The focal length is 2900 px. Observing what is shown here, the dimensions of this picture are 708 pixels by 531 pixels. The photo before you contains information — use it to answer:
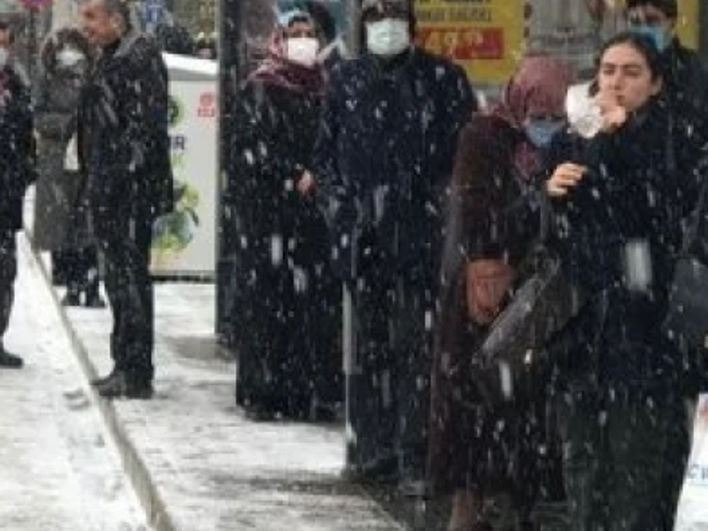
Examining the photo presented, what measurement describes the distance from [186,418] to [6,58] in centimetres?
313

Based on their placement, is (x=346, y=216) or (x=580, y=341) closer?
(x=580, y=341)

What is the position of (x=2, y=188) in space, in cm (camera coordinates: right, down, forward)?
(-180, -40, 1486)

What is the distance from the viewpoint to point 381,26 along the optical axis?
9.89 m

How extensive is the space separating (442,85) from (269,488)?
5.46 ft

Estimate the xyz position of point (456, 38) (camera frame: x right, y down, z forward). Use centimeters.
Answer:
(40, -88, 1125)

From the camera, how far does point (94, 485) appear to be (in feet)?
38.0

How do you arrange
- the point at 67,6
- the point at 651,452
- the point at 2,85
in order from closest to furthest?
the point at 651,452
the point at 2,85
the point at 67,6

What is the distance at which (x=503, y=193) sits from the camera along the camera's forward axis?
891 cm

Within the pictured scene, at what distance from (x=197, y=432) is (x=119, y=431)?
0.40m

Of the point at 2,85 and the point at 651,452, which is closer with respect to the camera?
the point at 651,452

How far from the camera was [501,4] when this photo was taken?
11231 millimetres

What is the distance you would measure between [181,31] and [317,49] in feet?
33.6

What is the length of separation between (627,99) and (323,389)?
494 cm

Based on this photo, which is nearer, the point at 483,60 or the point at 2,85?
the point at 483,60

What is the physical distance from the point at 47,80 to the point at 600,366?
12.2 metres

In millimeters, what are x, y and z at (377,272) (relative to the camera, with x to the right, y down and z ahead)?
(83, 26, 10273)

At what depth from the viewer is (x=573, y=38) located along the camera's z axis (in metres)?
11.2

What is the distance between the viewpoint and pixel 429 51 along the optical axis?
1042 centimetres

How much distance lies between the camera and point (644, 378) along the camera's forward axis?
7.68 metres

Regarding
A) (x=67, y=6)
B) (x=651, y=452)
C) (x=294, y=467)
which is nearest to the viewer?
(x=651, y=452)

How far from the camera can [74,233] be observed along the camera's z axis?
59.0 feet

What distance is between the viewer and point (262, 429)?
12.3m
